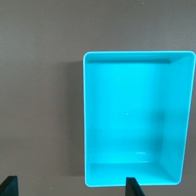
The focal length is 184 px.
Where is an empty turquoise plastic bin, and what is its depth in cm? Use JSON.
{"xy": [91, 114], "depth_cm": 50.9}
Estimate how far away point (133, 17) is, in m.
0.457
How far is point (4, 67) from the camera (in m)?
0.480
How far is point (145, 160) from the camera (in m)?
0.541
